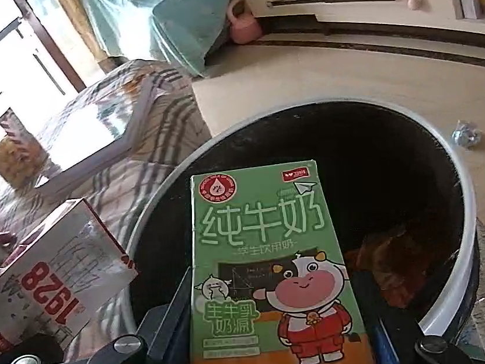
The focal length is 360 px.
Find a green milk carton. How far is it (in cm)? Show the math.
Pixel: (275, 284)
Opposite edges: (191, 294), (347, 272)
Span in pixels = √((347 − 191)² + (294 − 272)²) = 158 px
Physical span ≈ 4.5 cm
Depth = focal length × physical span / span in pixels = 360 × 4.5 / 158 = 10.3 cm
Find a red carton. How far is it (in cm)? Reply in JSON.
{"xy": [46, 290], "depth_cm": 12.9}
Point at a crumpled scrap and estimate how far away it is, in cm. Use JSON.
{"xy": [467, 135], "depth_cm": 78.6}
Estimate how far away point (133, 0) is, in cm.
166.7
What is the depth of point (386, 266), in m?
0.28
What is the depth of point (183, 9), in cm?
163.0
